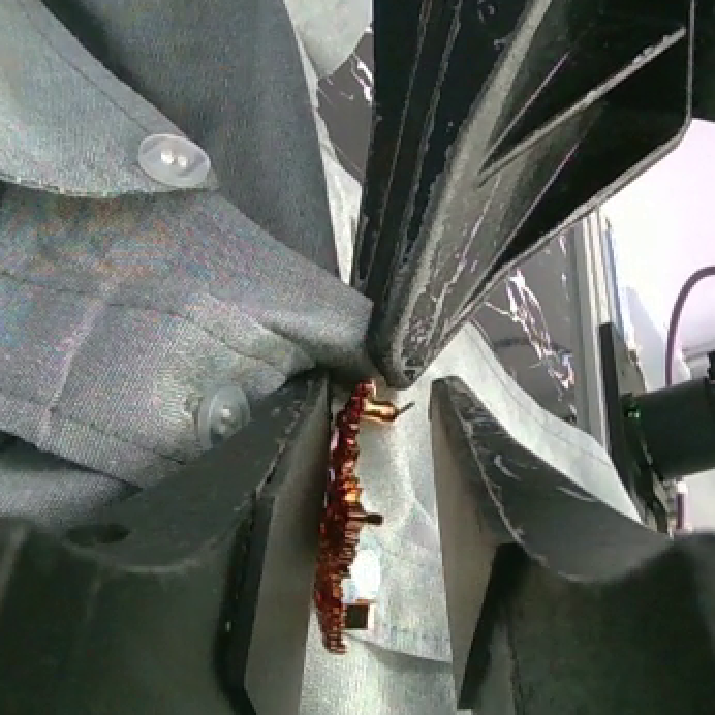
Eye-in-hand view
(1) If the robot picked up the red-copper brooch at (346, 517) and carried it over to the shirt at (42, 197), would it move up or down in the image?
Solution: up
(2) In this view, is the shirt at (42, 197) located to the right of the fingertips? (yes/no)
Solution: no
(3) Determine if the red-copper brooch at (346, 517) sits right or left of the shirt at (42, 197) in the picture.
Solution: right
